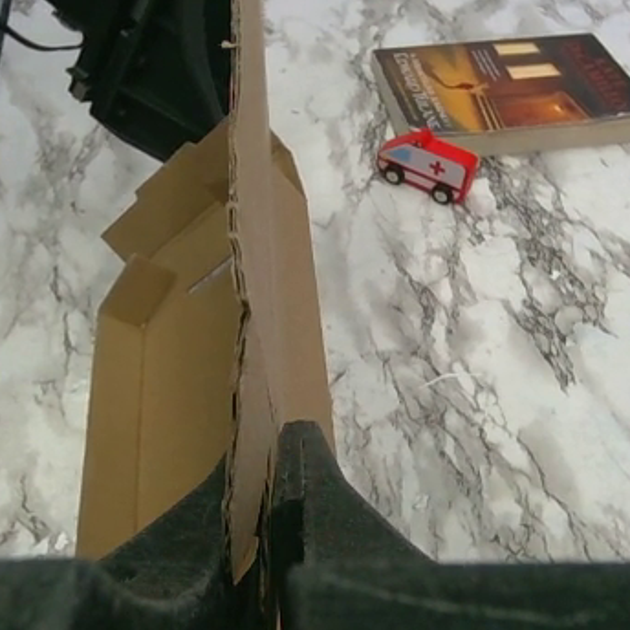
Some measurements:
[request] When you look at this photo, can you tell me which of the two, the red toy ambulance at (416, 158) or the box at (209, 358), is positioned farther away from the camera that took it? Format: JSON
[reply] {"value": "red toy ambulance"}
